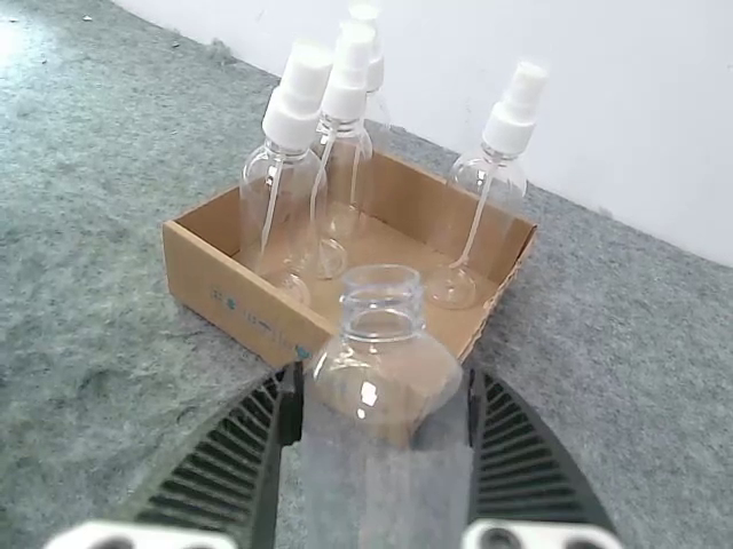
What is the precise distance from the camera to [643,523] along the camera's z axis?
9.70 inches

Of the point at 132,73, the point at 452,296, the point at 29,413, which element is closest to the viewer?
the point at 29,413

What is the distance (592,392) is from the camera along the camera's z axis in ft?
0.971

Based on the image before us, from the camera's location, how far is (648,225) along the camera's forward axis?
1.455 feet

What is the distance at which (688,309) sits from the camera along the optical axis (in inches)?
14.09

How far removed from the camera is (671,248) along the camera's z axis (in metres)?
0.409

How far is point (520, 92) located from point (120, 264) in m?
0.237

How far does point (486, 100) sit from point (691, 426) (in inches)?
12.06

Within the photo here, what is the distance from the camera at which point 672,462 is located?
272mm

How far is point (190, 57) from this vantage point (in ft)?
1.682

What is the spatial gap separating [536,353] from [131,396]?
0.221 metres

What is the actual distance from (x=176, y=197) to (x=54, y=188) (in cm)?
7.5

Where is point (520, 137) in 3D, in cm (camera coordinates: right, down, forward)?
(7.4, -7.1, 26.7)

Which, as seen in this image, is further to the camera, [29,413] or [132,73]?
[132,73]

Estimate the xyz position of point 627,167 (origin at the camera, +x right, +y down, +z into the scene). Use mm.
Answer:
(207, -90, 430)

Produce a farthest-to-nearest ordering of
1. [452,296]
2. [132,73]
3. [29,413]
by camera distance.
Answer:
[132,73] → [452,296] → [29,413]

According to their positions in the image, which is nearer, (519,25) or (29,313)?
(29,313)

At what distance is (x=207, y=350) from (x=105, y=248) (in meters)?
0.100

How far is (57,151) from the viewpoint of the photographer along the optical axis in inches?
14.29

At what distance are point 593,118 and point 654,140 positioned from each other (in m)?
0.049

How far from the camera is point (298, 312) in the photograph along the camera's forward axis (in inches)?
9.10

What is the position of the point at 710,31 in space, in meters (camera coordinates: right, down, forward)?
(0.229, -0.168, 0.354)
